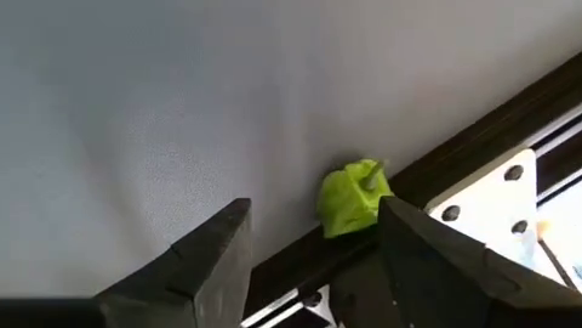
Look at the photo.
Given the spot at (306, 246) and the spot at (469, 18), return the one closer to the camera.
The spot at (469, 18) is nearer.
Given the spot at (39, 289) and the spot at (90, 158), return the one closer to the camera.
The spot at (90, 158) is nearer.
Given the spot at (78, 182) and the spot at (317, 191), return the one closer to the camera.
The spot at (78, 182) is nearer.
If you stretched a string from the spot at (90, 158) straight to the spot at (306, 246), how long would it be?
That's roughly 10.2 centimeters.
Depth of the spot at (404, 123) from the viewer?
I'd estimate 17.5 centimeters.
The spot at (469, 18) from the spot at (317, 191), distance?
9.6 centimeters or so.
